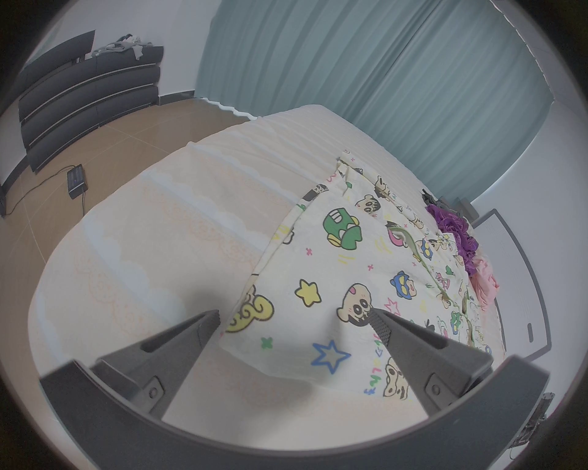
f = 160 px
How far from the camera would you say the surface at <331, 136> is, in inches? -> 17.4
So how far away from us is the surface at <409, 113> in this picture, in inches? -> 36.6
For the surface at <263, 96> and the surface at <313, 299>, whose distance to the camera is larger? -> surface at <263, 96>
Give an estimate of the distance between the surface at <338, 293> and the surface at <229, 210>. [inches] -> 4.6
